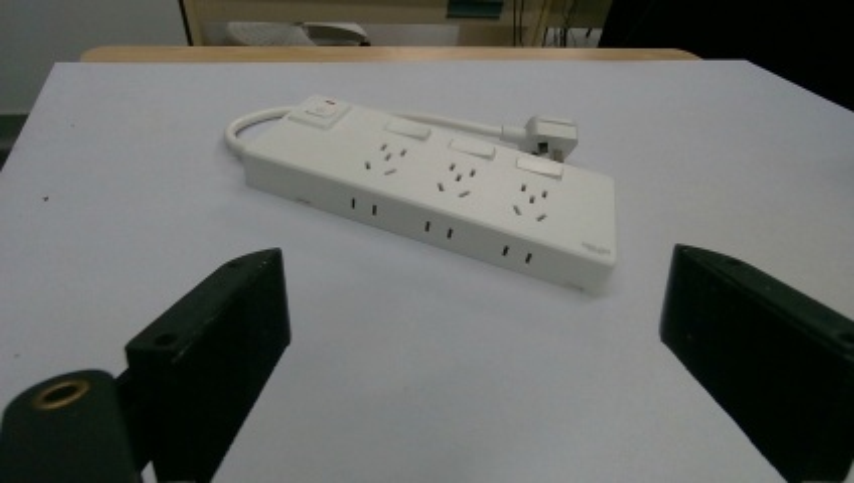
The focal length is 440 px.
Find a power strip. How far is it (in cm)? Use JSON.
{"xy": [434, 196], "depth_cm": 24.0}
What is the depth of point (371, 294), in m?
0.216
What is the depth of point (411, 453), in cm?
16.2
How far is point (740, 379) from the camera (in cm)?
7.7
